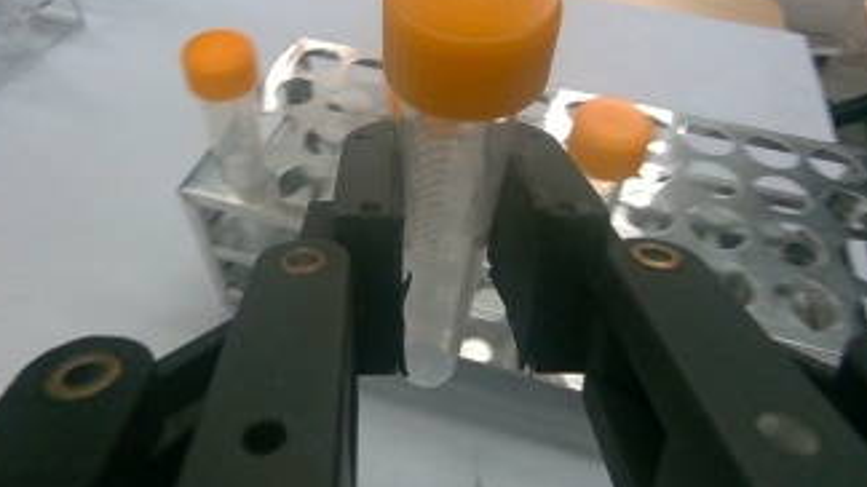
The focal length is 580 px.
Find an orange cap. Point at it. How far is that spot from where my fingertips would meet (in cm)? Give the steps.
Where the fingertips would meet: at (449, 210), depth ≈ 11.2 cm
Orange cap: at (472, 1), depth ≈ 6.2 cm
Ahead = object depth − fingertip depth = 6.2 − 11.2 = -5.0 cm
Right of the fingertips ≈ -0.1 cm
Down from the fingertips ≈ -2.5 cm
Total distance = √(ahead² + right² + down²) = √((-5.0)² + (-0.1)² + (-2.5)²) = 5.6 cm
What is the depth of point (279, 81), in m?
0.244
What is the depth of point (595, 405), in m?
0.076
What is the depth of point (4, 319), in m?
0.245
